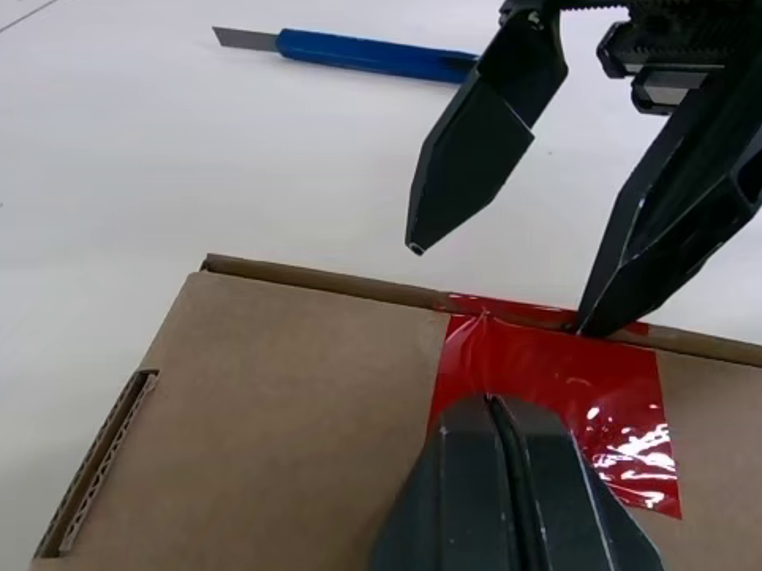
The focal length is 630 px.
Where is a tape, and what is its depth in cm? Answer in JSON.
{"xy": [574, 391], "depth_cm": 11.7}
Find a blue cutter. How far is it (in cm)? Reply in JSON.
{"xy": [365, 54], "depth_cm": 33.9}
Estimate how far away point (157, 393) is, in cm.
10.5
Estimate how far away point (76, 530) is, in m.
0.088
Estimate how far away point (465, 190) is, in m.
0.175
